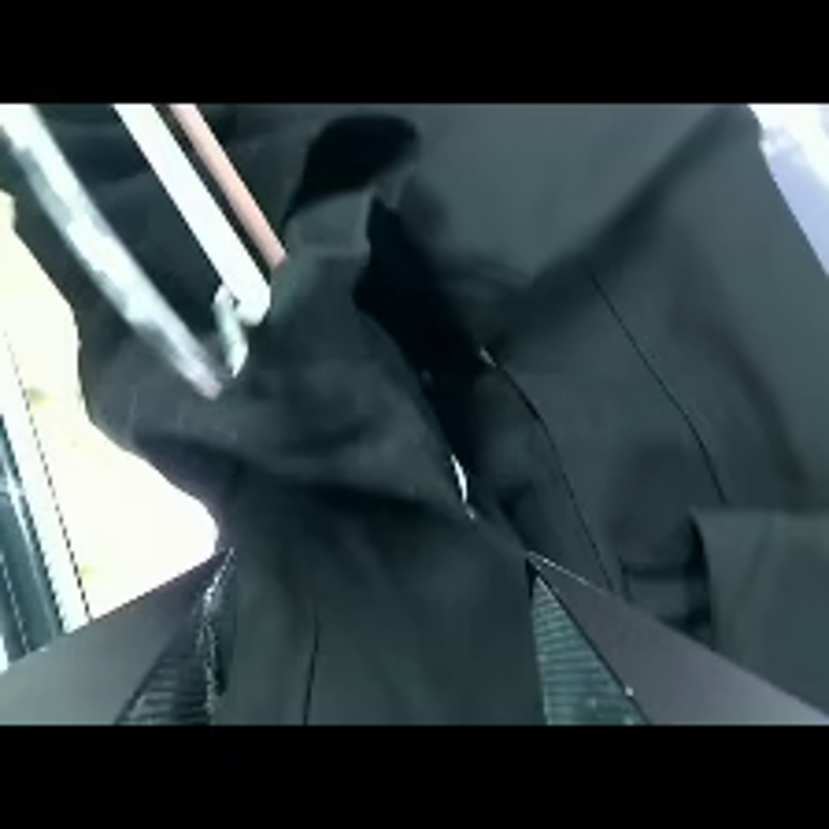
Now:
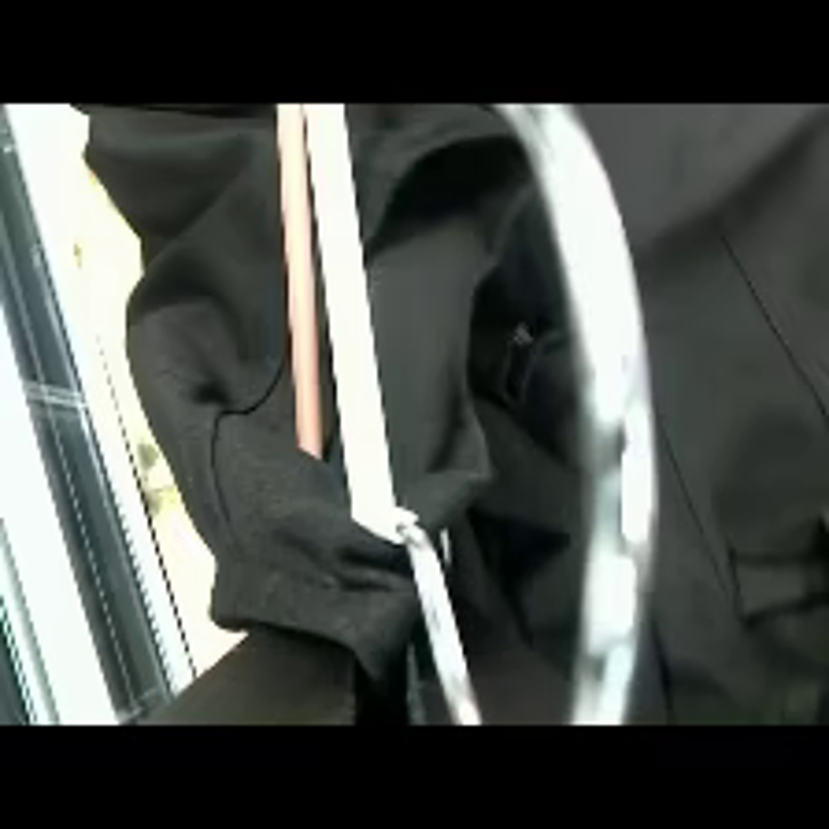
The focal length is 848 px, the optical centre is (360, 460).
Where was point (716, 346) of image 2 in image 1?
[599, 381]
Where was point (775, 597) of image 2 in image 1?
[662, 605]
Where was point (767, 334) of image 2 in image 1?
[643, 371]
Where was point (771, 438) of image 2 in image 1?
[652, 462]
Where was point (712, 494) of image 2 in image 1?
[603, 513]
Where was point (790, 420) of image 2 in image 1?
[666, 445]
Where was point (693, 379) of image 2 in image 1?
[582, 410]
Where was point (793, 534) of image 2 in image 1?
[675, 546]
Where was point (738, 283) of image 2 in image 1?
[615, 326]
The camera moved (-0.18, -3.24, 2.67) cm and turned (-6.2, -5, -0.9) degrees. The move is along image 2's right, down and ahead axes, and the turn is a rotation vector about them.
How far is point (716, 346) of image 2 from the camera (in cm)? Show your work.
In image 1: (599, 381)
Lens distortion: small
Without the rotation = (599, 381) rotated by (6.2, 5, 0.9) degrees = (688, 288)
Disparity in y = 288 - 346 = -58 px
Pixels from centre = 288 - 460 = -172 px
Depth = (focal length * move down - pixels from centre * move ahead) / disparity = (848 * (-3.24) - (-172) * 2.67) / (-58) = (-2747.52 - (-459.24)) / (-58) = -2288.28 / (-58) = 39.5 cm
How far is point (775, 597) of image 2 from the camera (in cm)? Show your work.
In image 1: (662, 605)
Lens distortion: small
Without the rotation = (662, 605) rotated by (6.2, 5, 0.9) degrees = (742, 521)
Disparity in y = 521 - 597 = -76 px
Pixels from centre = 521 - 460 = 61 px
Depth = (focal length * move down - pixels from centre * move ahead) / disparity = (848 * (-3.24) - 61 * 2.67) / (-76) = (-2747.52 - 162.87) / (-76) = -2910.39 / (-76) = 38.3 cm
